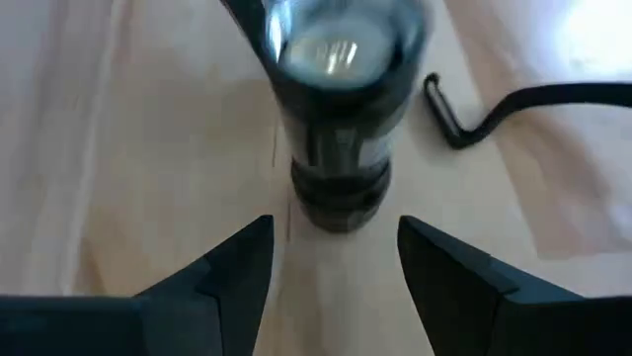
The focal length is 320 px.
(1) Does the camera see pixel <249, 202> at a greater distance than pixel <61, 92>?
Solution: Nope
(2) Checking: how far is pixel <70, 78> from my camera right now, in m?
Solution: 0.17 metres
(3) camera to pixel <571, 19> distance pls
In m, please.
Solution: 0.16 metres
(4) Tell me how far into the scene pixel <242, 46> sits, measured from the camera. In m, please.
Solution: 0.16 metres
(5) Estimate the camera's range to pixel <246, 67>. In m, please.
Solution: 0.16 metres
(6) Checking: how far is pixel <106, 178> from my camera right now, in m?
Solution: 0.14 metres
